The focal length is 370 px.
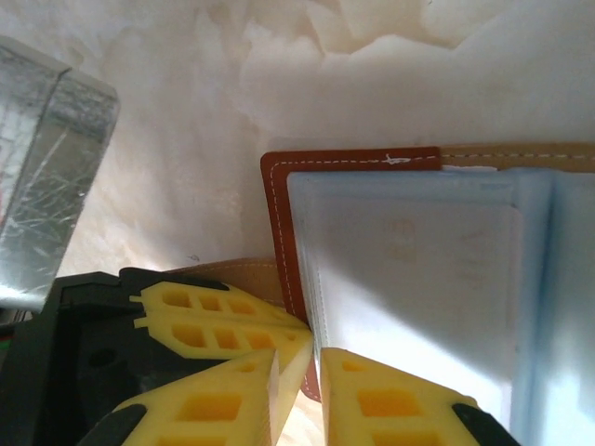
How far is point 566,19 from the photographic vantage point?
0.071 meters

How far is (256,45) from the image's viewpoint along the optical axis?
0.372 ft

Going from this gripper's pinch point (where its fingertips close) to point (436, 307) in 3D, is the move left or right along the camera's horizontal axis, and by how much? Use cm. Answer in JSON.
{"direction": "right", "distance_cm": 3.7}

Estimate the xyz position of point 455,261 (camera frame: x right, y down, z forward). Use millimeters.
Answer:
(39, 9, 90)

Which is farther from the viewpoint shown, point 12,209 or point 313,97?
point 313,97

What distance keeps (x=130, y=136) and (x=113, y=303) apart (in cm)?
9.4

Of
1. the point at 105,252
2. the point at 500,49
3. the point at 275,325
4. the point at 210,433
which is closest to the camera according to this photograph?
the point at 210,433

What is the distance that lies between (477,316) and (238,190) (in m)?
0.091

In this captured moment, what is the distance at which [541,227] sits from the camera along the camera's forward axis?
0.079 m

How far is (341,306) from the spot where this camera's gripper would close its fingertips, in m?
0.030

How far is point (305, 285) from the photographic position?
0.414 feet

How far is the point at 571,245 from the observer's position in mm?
77

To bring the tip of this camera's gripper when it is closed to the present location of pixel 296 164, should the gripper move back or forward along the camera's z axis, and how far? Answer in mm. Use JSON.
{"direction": "forward", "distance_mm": 21}

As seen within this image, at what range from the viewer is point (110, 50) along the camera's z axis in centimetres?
15.6

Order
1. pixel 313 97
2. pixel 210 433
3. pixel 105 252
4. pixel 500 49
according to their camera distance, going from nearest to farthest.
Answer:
pixel 210 433 → pixel 500 49 → pixel 313 97 → pixel 105 252

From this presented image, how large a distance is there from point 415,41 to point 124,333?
105 mm

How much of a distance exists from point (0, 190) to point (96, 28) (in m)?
0.124

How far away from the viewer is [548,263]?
0.081 meters

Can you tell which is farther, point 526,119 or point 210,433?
point 526,119

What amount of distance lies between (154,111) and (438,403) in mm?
146

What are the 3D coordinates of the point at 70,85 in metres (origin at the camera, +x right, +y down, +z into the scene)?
(-0.041, -0.026, 0.066)

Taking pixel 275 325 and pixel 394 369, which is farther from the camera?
pixel 275 325

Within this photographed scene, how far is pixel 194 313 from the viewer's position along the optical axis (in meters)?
0.116

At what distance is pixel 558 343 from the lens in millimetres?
85

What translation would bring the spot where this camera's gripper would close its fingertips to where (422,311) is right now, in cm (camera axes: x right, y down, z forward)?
(3.4, -1.2, 0.8)

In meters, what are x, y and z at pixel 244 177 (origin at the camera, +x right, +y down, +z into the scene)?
(-0.020, -0.019, 0.136)
